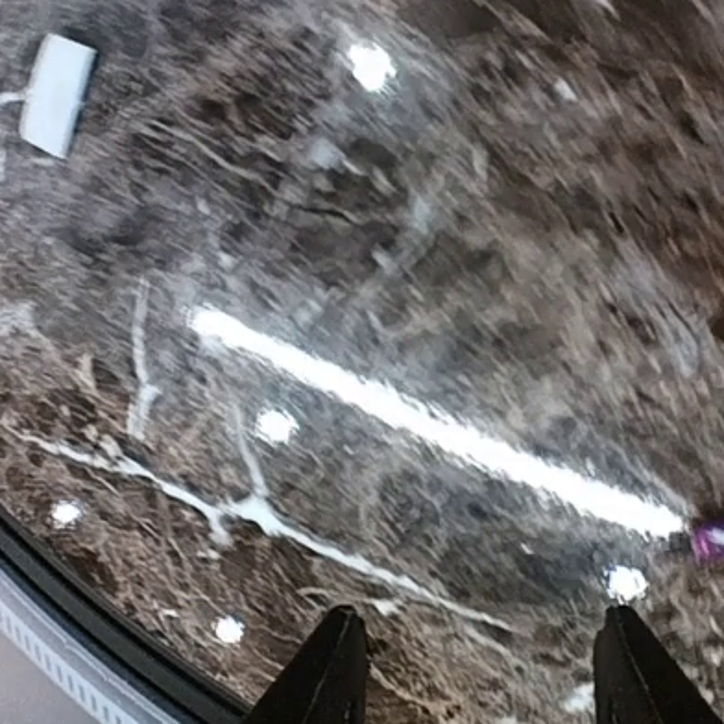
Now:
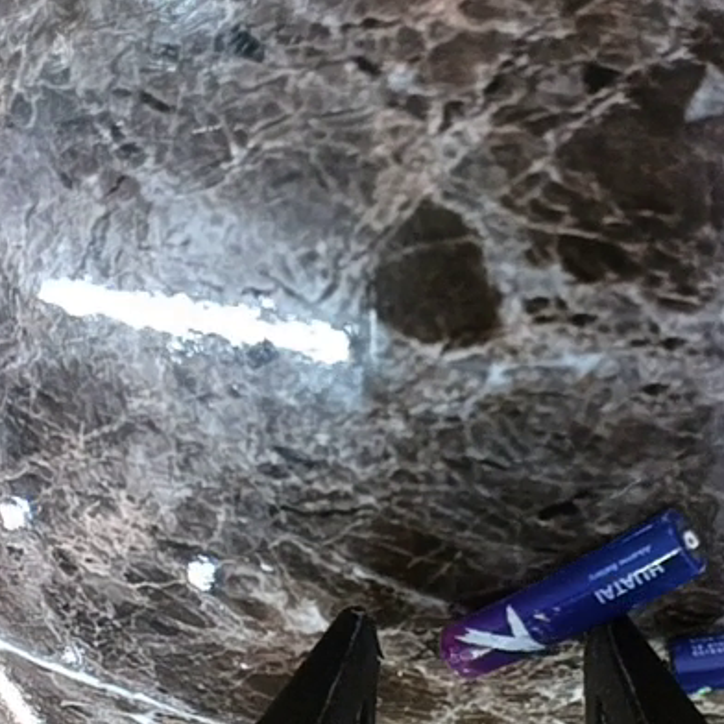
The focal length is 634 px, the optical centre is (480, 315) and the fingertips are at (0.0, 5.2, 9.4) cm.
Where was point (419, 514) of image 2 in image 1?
[696, 443]
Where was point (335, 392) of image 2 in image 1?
[681, 367]
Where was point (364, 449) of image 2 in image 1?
[684, 401]
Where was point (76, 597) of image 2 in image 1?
[417, 485]
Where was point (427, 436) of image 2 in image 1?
[716, 398]
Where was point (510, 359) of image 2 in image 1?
out of view
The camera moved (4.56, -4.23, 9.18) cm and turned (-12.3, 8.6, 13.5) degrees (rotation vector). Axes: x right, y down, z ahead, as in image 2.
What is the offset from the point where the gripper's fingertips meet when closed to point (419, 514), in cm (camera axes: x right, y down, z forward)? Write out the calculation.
Match in image 1: (696, 443)
Lens distortion: small
Corrected for the turn = (696, 443) rotated by (12.3, -8.6, -13.5) degrees = (600, 264)
Parallax in y = 264 − 514 = -250 px
Pixels from centre = 264 − 315 = -51 px
Depth = (focal length × move down − pixels from centre × move ahead) ÷ parallax = (634 × (-4.23) − (-51) × 9.18) ÷ (-250) = (-2681.82 − (-468.18)) ÷ (-250) = -2213.64 ÷ (-250) = 8.9 cm
Right of the camera = (x − centre x) × depth ÷ focal length = (419 − 480) × 8.9 ÷ 634 = -0.9 cm
Down from the camera = (y − centre y) × depth ÷ focal length = (514 − 315) × 8.9 ÷ 634 = 2.8 cm
Offset = (right, down, depth) − fingertips = (-0.9, 2.8, 8.9) − (0.0, 5.2, 9.4) = (-0.9, -2.4, -0.5) cm
If I closed now, would that point be between the fingertips? no
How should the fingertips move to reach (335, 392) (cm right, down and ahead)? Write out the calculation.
Match in image 1: (681, 367)
Lens distortion: small
Corrected for the turn = (681, 367) rotated by (12.3, -8.6, -13.5) degrees = (573, 195)
Parallax in x = 573 − 335 = 238 px
Pixels from centre = 573 − 480 = 93 px
Depth = (focal length × move right − pixels from centre × move ahead) ÷ parallax = (634 × 4.56 − 93 × 9.18) ÷ 238 = (2891.04 − 853.74) ÷ 238 = 2037.3 ÷ 238 = 8.6 cm
Right of the camera = (x − centre x) × depth ÷ focal length = (335 − 480) × 8.6 ÷ 634 = -2.0 cm
Down from the camera = (y − centre y) × depth ÷ focal length = (392 − 315) × 8.6 ÷ 634 = 1.0 cm
Offset = (right, down, depth) − fingertips = (-2.0, 1.0, 8.6) − (0.0, 5.2, 9.4) = (-2.0, -4.2, -0.8) cm
If I closed now, would that point be between the fingertips? no
